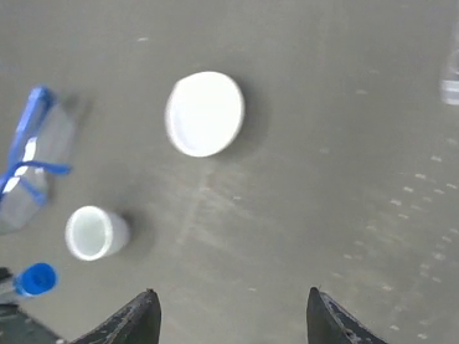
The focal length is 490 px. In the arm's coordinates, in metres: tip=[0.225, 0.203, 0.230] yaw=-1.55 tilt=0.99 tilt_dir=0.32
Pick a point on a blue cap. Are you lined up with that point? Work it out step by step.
Blue cap: at (37, 280)
Spot straight below the gripper: (359, 281)
Error right in the image ≈ -0.101 m
Error up in the image ≈ 0.004 m
Image right, in the arm's axes = (cos(yaw), sin(yaw)) = (cos(-1.55), sin(-1.55)) = (0.021, -1.000)
Image up, in the arm's axes = (-sin(yaw), cos(yaw)) = (1.000, 0.021)
Move = error right × image right + error up × image up = -0.101 × (0.021, -1.000) + 0.004 × (1.000, 0.021) = (0.002, 0.101) m
New position = tip + move = (0.225, 0.203) + (0.002, 0.101) = (0.227, 0.304) m
Distance to move = √(0.002² + 0.101²) = 0.101 m
Lined up (within 0.02 m)? 0.101 ≥ 0.02, so no
